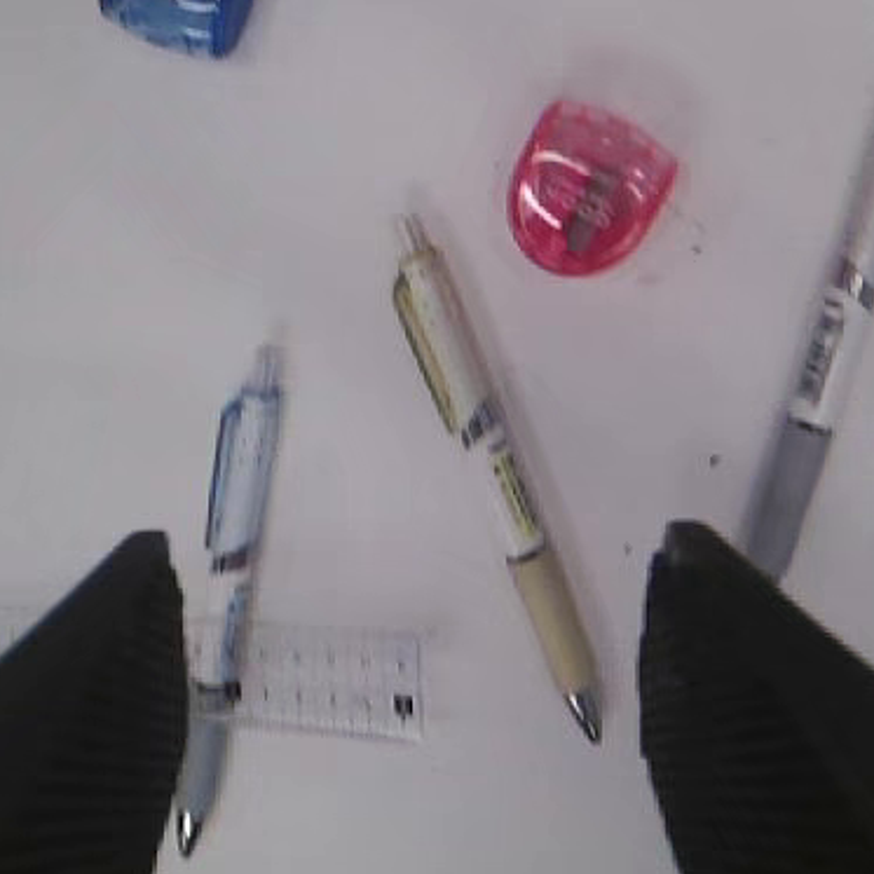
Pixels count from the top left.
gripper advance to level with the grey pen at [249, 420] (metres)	0.18
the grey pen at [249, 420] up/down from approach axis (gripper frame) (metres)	down: 0.08
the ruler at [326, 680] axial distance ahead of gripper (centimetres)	16
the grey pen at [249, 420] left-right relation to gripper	left
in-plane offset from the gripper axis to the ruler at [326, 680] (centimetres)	left: 2, down: 16
